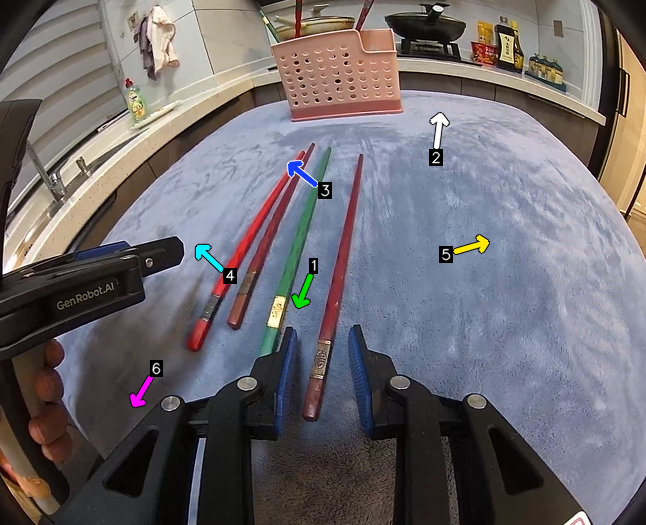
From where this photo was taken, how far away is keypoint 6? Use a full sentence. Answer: Seen from the camera, keypoint 6 lies at a depth of 0.114 meters.
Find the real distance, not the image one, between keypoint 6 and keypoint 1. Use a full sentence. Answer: Measured point to point, keypoint 6 and keypoint 1 are 0.133 meters apart.
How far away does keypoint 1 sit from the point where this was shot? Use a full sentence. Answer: Judging by eye, keypoint 1 is 0.144 meters from the camera.
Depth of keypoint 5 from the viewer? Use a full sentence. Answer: The depth at keypoint 5 is 0.146 meters.
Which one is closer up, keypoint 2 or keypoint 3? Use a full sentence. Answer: Weighing keypoint 2 against keypoint 3 for camera distance, the nearer is keypoint 3.
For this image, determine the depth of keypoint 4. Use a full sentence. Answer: The distance from the camera to keypoint 4 is 0.201 meters.
